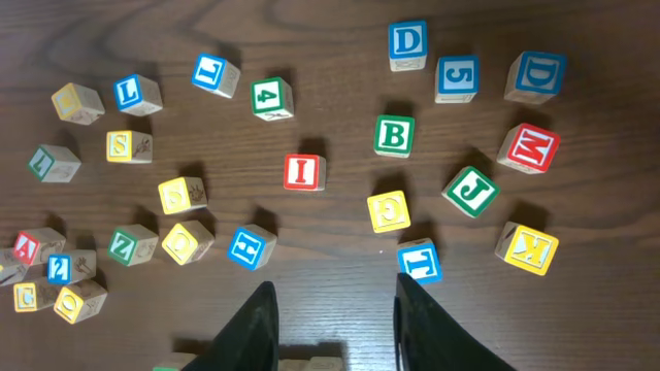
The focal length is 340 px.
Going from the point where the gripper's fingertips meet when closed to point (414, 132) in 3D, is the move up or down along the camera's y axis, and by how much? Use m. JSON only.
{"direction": "up", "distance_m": 0.081}

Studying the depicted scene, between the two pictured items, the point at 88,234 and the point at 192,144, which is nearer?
the point at 192,144

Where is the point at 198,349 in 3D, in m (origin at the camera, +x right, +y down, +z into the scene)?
(-0.132, 0.171, 0.343)

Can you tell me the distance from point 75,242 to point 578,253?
0.504 metres

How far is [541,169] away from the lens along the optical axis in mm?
249

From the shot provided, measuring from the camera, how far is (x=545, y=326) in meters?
0.273

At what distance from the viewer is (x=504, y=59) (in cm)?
28.4

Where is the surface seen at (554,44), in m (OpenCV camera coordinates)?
(0.190, -0.116, 0.276)

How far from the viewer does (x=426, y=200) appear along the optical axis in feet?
0.971

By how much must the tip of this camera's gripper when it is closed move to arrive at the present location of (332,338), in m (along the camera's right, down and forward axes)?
(0.006, 0.110, 0.218)

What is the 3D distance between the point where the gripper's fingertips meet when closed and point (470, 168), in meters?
0.206

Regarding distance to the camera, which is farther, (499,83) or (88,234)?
(88,234)

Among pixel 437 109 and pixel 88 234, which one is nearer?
pixel 437 109

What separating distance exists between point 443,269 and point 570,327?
10.7 cm

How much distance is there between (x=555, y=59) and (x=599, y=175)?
101mm

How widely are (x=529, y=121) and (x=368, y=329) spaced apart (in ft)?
0.752

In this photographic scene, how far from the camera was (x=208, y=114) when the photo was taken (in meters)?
0.345

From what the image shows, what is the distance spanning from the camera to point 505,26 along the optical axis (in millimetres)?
285

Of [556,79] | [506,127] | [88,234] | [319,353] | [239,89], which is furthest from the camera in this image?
[88,234]

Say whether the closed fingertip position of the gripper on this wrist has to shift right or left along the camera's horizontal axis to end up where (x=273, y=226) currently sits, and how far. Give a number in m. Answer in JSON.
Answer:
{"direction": "left", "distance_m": 0.051}

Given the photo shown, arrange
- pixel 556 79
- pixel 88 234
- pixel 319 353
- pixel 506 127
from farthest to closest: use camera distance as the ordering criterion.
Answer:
pixel 88 234
pixel 319 353
pixel 506 127
pixel 556 79

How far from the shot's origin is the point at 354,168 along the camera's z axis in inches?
12.24

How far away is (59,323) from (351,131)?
0.398m

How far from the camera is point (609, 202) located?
26.5 centimetres

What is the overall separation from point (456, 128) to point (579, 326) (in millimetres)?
189

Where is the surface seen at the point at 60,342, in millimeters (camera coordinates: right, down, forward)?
(-307, 183, 382)

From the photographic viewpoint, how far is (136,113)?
0.352 m
